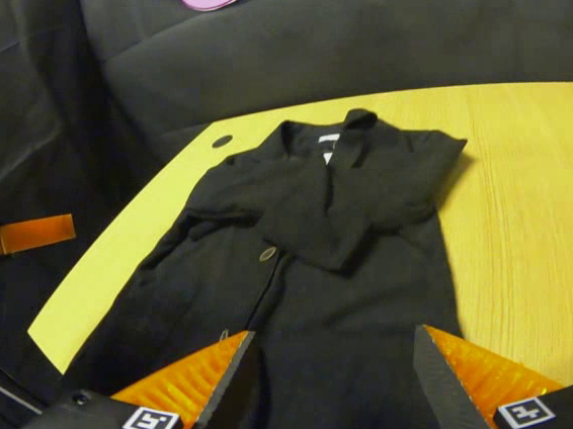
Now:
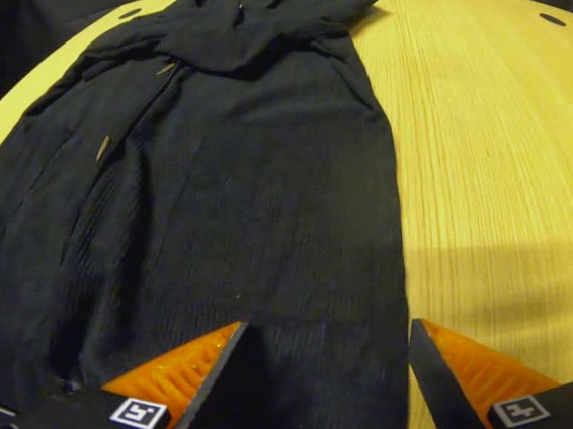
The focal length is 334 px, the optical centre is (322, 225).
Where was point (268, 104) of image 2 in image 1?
[363, 314]
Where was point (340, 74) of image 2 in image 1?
[425, 277]
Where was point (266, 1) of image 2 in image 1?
[352, 156]
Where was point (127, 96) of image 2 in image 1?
[235, 280]
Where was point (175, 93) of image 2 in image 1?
[280, 288]
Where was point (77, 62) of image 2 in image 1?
[180, 219]
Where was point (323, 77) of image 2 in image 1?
[409, 280]
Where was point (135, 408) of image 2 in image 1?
on the gripper
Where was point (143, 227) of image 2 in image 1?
[263, 425]
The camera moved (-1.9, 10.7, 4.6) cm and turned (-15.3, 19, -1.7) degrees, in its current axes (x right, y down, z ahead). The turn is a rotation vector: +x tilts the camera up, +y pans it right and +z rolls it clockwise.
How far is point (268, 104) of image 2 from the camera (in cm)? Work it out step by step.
In image 1: (363, 314)
Lens distortion: too large to triangulate
Depth: about 22.1 cm
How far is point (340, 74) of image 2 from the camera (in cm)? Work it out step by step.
In image 1: (425, 277)
Lens distortion: too large to triangulate
Depth: about 23.6 cm
